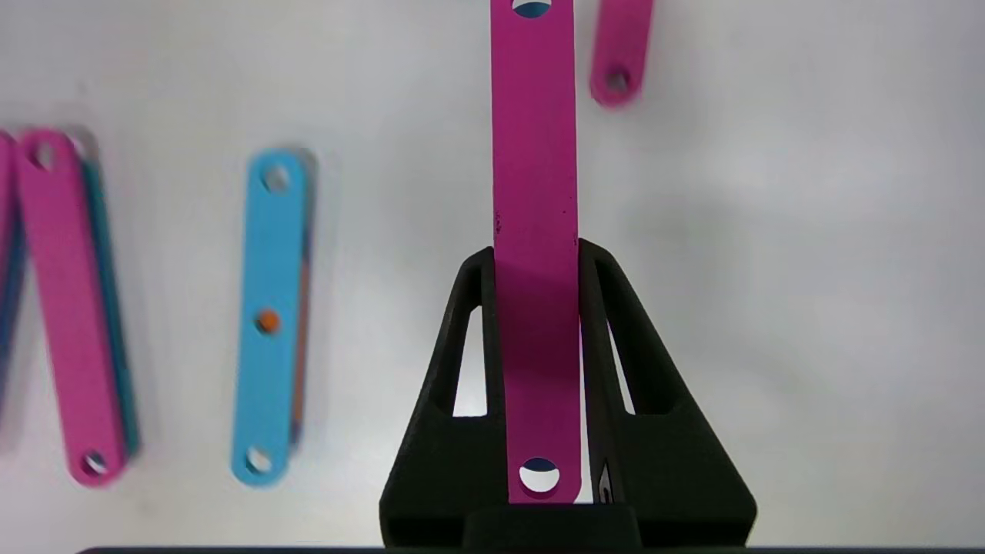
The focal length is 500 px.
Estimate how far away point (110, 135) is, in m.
0.18
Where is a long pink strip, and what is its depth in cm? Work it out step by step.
Location: (620, 33)
Opposite edges: (594, 48), (646, 55)
Size in the image = √((646 − 594)² + (55 − 48)²) = 52 px
Real size ≈ 1.8 cm
Distance = focal length × real size ÷ size in the image = 500 × 1.8 ÷ 52 = 17.3 cm
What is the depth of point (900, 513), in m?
0.19
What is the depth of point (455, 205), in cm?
18.2
